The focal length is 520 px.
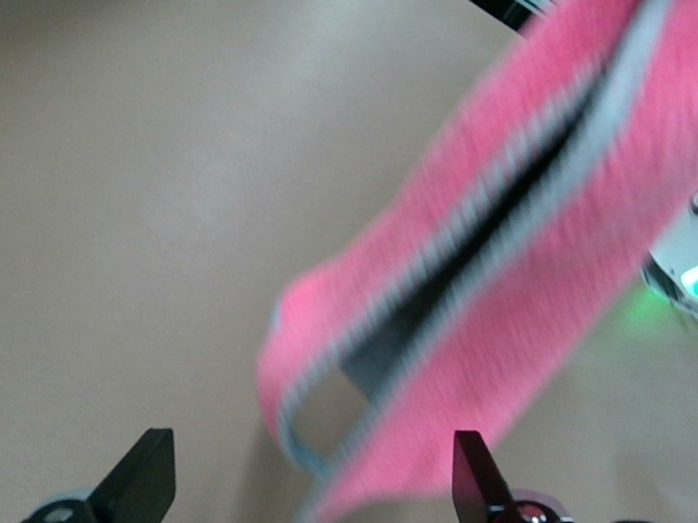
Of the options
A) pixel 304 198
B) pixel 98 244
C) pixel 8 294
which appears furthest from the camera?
pixel 304 198

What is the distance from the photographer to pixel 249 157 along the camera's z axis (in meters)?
0.534

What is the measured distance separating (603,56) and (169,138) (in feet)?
1.429

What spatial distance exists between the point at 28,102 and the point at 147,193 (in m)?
0.133

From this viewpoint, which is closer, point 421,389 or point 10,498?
point 421,389

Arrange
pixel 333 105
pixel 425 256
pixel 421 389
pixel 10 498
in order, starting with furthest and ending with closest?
pixel 333 105 → pixel 10 498 → pixel 421 389 → pixel 425 256

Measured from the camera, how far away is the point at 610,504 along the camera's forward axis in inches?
18.46

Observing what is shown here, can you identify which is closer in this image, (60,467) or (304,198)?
(60,467)

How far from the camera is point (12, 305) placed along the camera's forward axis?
13.33 inches

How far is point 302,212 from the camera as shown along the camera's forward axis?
520 mm

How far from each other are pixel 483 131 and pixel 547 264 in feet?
0.153

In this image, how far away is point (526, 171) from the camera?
156mm

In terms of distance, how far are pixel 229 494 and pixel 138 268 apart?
179 mm

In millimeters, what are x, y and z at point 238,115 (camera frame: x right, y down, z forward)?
(-122, -161, 569)

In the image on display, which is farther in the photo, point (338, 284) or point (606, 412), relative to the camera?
point (606, 412)

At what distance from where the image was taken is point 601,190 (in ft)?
0.492

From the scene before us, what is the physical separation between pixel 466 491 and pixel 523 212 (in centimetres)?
8.2

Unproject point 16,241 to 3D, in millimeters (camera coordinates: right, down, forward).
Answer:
(-237, -14, 367)

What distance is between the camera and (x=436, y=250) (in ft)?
0.555

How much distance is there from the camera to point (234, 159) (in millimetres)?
522

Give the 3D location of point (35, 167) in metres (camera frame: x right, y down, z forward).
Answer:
(-0.251, -0.075, 0.410)

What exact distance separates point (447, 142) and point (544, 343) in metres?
0.078

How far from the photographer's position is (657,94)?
140 mm
